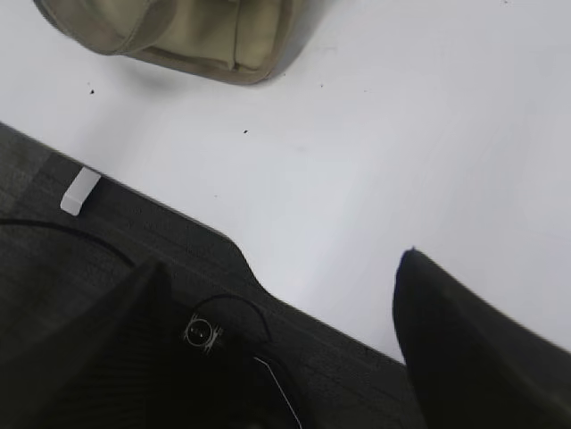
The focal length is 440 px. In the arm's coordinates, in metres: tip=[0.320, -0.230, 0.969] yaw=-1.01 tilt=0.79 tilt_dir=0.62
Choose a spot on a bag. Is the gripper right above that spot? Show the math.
Bag: at (177, 37)
Going straight down, the gripper lands at: (298, 356)
Error right in the image ≈ -0.084 m
Error up in the image ≈ 0.214 m
Image right, in the arm's axes = (cos(yaw), sin(yaw)) = (cos(-1.01), sin(-1.01)) = (0.532, -0.847)
Image up, in the arm's axes = (-sin(yaw), cos(yaw)) = (0.847, 0.532)
Move = error right × image right + error up × image up = -0.084 × (0.532, -0.847) + 0.214 × (0.847, 0.532) = (0.137, 0.185) m
New position = tip + move = (0.320, -0.230) + (0.137, 0.185) = (0.457, -0.045) m
Length of the move = √(0.137² + 0.185²) = 0.230 m
Lined up (within 0.02 m)? 0.230 ≥ 0.02, so no
